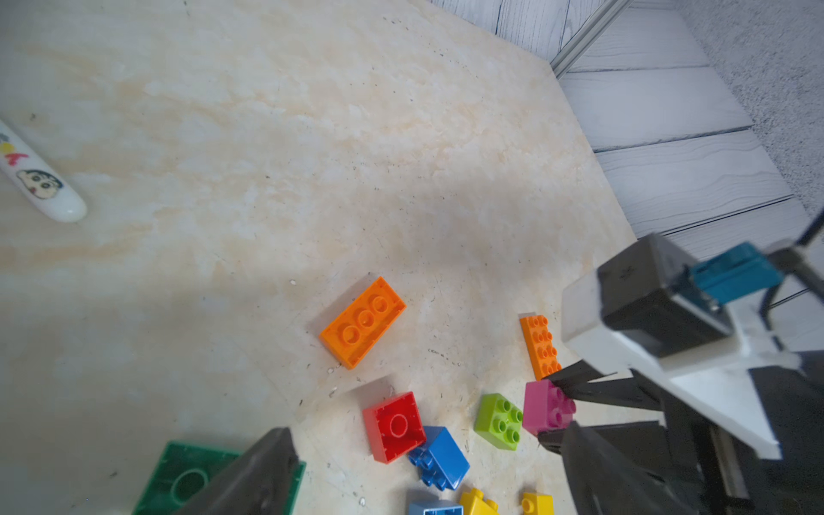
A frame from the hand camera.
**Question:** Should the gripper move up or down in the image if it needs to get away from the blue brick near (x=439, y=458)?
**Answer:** up

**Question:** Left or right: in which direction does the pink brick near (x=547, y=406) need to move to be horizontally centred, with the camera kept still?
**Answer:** left

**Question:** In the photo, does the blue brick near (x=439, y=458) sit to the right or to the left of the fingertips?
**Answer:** right

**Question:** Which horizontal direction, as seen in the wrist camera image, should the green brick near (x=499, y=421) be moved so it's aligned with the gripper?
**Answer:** left

